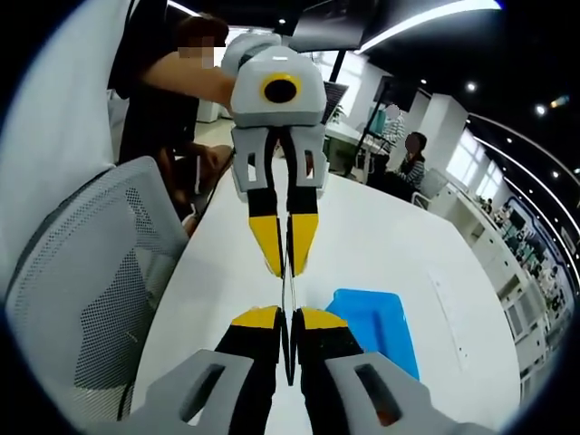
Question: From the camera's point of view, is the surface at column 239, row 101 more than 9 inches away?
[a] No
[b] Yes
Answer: a

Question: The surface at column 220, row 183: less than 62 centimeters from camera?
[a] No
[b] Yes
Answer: b

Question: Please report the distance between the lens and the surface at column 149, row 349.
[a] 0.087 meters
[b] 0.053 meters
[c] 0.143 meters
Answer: c

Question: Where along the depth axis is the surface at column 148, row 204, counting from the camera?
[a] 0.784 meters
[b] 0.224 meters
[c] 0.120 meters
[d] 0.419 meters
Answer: b

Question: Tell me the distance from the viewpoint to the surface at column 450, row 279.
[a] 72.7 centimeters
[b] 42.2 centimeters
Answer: b

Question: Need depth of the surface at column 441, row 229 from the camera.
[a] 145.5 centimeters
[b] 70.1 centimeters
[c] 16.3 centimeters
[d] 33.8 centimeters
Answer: b

